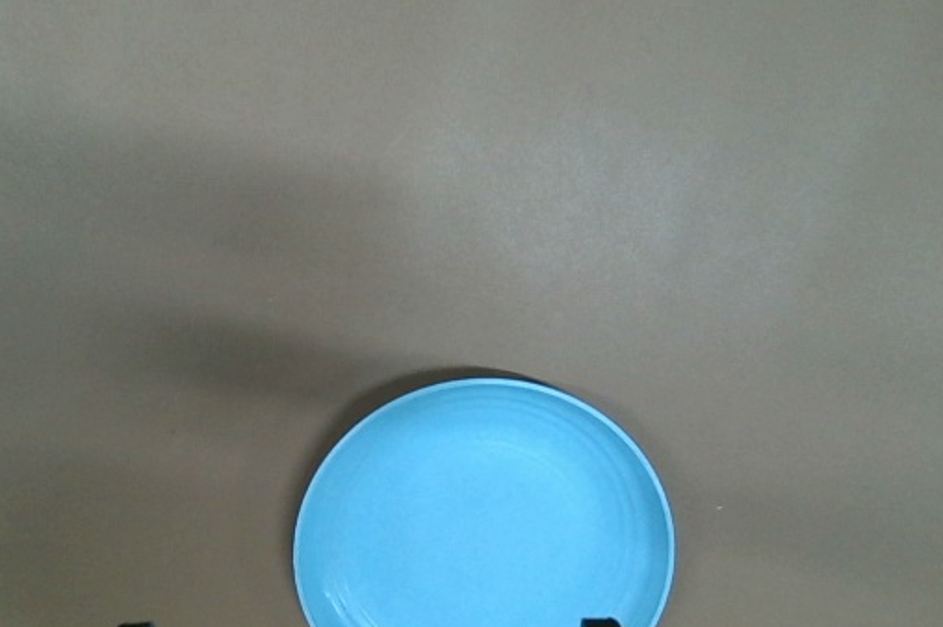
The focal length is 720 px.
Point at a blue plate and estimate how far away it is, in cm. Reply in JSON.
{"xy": [485, 514], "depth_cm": 38.8}
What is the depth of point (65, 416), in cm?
38.1
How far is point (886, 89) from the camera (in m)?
0.345
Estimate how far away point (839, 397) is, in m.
0.378
